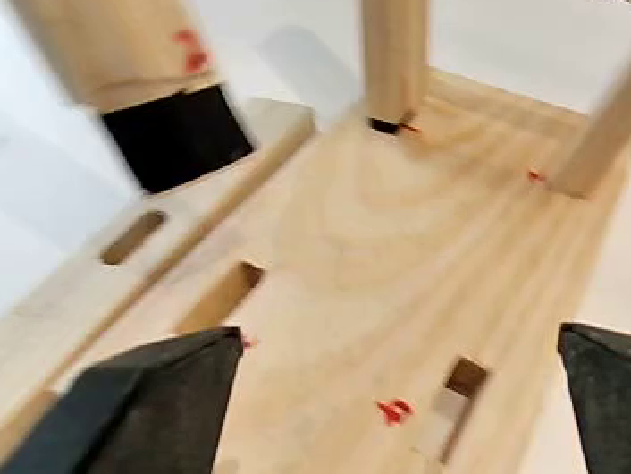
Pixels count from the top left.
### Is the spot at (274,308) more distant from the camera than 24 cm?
no

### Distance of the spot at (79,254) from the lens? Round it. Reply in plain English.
Along the camera's viewing axis, the spot at (79,254) is 9 in out.

